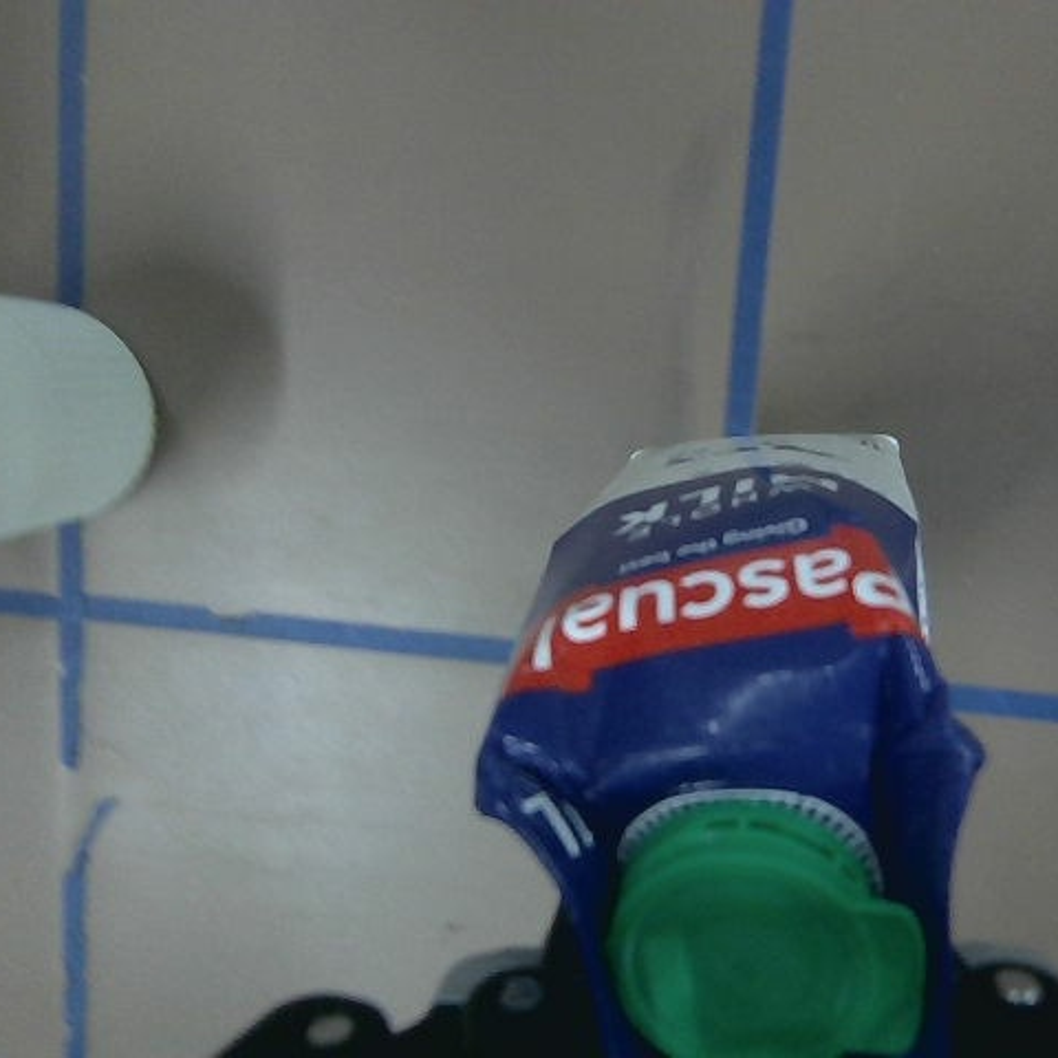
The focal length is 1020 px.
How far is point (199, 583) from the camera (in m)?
0.379
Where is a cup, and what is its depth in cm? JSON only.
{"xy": [42, 395], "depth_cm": 30.8}
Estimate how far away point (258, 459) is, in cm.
37.0
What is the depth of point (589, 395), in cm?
35.6
